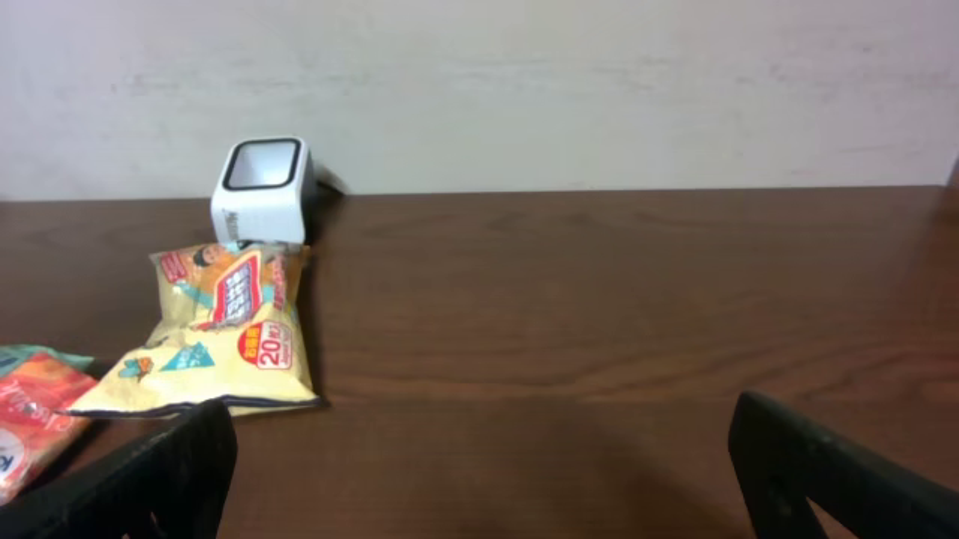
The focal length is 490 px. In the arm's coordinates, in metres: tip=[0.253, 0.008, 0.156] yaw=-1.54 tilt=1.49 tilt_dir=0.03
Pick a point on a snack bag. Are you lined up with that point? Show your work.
Snack bag: pixel (221, 352)
Spot straight below the gripper: below the picture
Gap right in the picture ≈ -0.163 m
Gap up in the picture ≈ 0.168 m
Picture right, in the arm's axes = (cos(yaw), sin(yaw)) = (cos(-1.54), sin(-1.54)) = (0.031, -1.000)
Picture up, in the arm's axes = (-sin(yaw), cos(yaw)) = (1.000, 0.031)
Move = gap right × picture right + gap up × picture up = -0.163 × (0.031, -1.000) + 0.168 × (1.000, 0.031) = (0.163, 0.168) m
Goal = tip + move = (0.253, 0.008) + (0.163, 0.168) = (0.416, 0.176) m
Distance to move = √(0.163² + 0.168²) = 0.234 m
Lined up (within 0.02 m)? 0.234 ≥ 0.02, so no
